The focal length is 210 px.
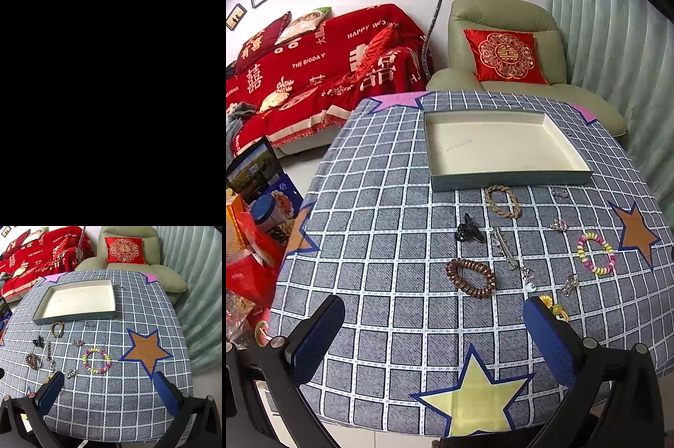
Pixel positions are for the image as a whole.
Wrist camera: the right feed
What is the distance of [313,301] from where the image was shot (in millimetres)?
222

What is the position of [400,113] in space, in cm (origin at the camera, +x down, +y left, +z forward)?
(-28.0, 11.9, 47.5)

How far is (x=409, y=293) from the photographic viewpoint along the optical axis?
23.5 centimetres

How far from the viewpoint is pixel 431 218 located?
11.55 inches

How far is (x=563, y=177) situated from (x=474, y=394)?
34.0 cm

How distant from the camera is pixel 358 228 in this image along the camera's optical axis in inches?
11.19

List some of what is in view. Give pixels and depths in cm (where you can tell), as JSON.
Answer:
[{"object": "pink-and-yellow bead bracelet", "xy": [595, 253]}, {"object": "shallow grey box", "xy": [509, 180], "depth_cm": 31.4}, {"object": "brown spiral hair tie", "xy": [470, 277]}, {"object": "braided tan bracelet", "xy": [502, 201]}, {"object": "silver hair clip", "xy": [506, 248], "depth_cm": 26.4}, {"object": "red-covered sofa", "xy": [310, 76], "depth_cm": 105.9}]

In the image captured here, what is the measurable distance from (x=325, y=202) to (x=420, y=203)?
0.16 m

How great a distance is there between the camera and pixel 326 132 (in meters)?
1.01

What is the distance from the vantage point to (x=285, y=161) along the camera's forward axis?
1205 mm

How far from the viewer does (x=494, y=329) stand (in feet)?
0.70

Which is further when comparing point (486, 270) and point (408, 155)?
point (408, 155)

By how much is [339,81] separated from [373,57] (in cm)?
30.4

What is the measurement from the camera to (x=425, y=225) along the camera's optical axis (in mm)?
287

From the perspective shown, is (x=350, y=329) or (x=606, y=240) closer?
(x=350, y=329)

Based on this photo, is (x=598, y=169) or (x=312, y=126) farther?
(x=312, y=126)

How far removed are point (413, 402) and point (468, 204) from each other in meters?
0.27

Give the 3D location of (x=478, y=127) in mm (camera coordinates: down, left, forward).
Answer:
(-207, -63, 423)
